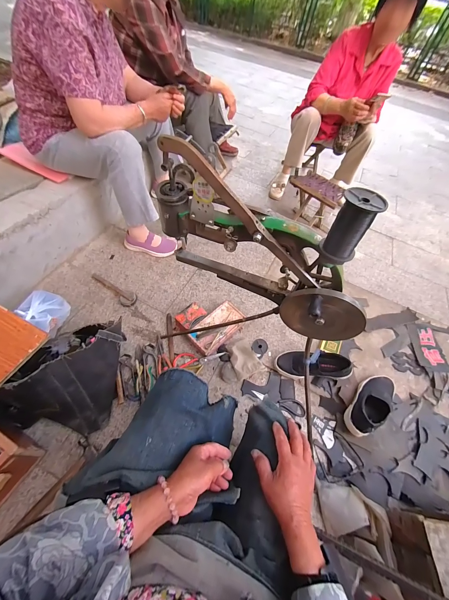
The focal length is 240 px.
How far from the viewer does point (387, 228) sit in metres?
1.599

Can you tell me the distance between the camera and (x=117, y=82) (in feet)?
3.041

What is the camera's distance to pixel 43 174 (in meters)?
1.066

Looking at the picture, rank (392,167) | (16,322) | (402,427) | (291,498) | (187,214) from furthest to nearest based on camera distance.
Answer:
(392,167) → (402,427) → (16,322) → (187,214) → (291,498)

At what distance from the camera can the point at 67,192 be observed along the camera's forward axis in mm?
1065

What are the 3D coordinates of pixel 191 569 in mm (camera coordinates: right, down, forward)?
(-41, 339, 305)

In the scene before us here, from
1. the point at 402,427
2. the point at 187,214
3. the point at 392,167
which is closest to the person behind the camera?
the point at 187,214

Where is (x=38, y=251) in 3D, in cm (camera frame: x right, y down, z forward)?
(-81.5, -21.4, 106.2)

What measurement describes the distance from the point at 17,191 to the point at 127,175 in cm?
55.1

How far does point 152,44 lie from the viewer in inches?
43.28

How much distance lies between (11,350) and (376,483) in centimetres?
113.2

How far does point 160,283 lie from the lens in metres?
1.150

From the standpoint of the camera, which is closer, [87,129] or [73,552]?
[73,552]

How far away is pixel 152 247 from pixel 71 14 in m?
0.755

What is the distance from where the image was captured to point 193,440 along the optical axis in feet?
1.483

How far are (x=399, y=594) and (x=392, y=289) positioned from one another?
3.645ft

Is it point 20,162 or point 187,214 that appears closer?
point 187,214

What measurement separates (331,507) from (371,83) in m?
1.944

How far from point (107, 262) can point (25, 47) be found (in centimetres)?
74.3

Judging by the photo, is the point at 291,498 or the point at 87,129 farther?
the point at 87,129

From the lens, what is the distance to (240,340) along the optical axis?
974 mm

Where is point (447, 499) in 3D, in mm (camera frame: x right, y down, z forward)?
(685, 614, 746)

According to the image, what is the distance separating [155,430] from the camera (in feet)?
1.402
